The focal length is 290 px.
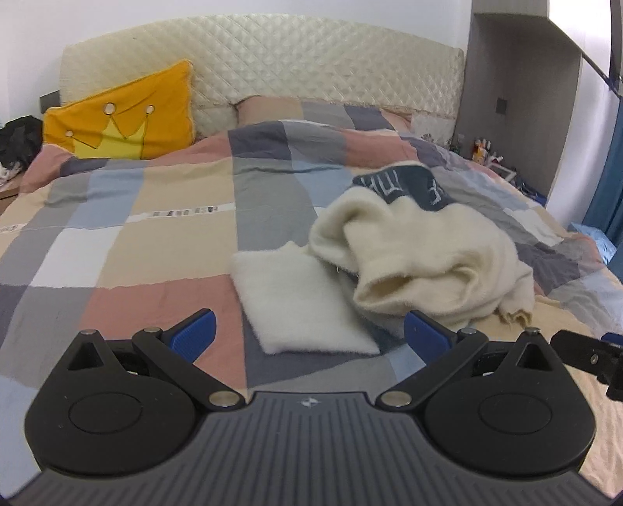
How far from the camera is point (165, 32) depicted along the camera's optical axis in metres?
0.803

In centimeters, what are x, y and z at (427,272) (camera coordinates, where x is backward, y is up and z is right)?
(-31.9, -3.2, 13.4)

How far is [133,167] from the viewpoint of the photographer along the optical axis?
2.312ft

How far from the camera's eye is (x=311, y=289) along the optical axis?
1.205 feet

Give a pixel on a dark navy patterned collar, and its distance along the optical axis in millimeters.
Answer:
(420, 185), 432 millimeters

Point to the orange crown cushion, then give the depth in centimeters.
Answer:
(124, 116), 80.3 centimeters

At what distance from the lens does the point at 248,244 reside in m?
0.492

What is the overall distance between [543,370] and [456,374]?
0.033 meters

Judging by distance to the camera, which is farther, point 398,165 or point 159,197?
point 159,197

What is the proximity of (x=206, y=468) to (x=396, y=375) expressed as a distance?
303mm

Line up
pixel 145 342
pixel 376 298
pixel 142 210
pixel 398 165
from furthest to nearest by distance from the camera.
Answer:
pixel 142 210, pixel 398 165, pixel 376 298, pixel 145 342

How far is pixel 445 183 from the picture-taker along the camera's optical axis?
2.705 ft

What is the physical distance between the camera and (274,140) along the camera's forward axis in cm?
82.6

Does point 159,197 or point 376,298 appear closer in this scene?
point 376,298

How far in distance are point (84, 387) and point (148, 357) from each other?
0.079ft

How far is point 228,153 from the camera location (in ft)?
2.632

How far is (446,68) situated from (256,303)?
1.417m

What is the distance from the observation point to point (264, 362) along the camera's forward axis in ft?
0.990

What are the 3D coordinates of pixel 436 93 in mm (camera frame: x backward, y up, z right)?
(-1182, 730, 605)
